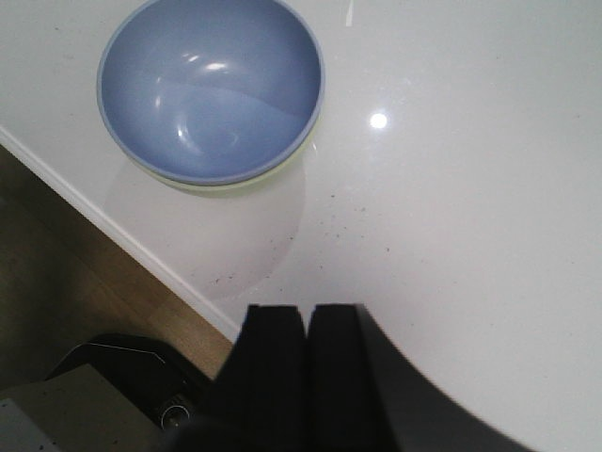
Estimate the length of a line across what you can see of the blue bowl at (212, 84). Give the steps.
Actual size ≈ 13.4 cm
Edge pixels: (97, 92), (322, 92)
Size in pixels = 322 - 97 = 225 px
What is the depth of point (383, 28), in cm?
38.5
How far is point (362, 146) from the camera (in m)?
0.345
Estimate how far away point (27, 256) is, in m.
1.147
